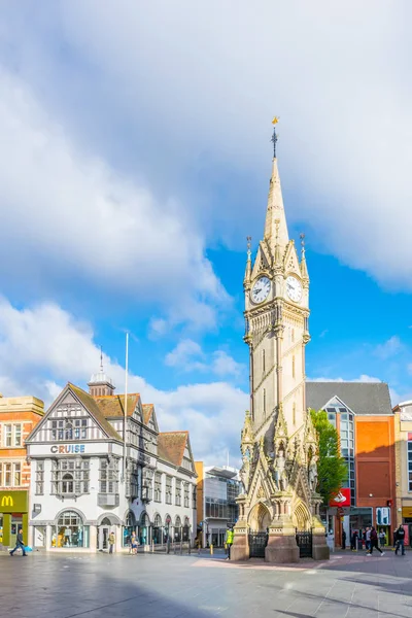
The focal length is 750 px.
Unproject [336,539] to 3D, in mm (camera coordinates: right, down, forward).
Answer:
(12292, 21717, 70500)

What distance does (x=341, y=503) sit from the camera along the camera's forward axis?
156 ft

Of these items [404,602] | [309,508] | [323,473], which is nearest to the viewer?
[404,602]

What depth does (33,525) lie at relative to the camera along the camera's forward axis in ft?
190

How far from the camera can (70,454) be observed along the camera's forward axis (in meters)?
58.2

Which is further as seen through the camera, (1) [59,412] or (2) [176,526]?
(2) [176,526]

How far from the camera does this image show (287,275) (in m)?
41.5

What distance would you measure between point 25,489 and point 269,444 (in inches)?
1112

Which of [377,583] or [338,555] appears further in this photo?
[338,555]

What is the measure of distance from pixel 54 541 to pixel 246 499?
24.4 metres

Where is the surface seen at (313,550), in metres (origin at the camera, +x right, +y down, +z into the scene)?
(5.36, 12.03, 37.22)

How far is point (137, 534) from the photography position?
6131 centimetres

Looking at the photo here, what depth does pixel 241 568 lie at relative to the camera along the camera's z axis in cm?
3169

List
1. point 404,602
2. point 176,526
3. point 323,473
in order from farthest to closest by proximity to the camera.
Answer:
point 176,526 → point 323,473 → point 404,602

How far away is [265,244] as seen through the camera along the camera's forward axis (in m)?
42.2

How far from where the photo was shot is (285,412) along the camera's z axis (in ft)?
129

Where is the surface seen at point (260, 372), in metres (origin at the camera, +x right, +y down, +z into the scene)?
(2.92, 3.42, 40.41)

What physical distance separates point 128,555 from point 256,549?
44.3ft

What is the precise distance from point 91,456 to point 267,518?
23442 millimetres

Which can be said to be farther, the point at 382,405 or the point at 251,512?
the point at 382,405

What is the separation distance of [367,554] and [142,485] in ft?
79.5

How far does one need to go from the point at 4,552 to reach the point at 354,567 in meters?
29.2

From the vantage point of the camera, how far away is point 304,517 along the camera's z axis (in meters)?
38.0
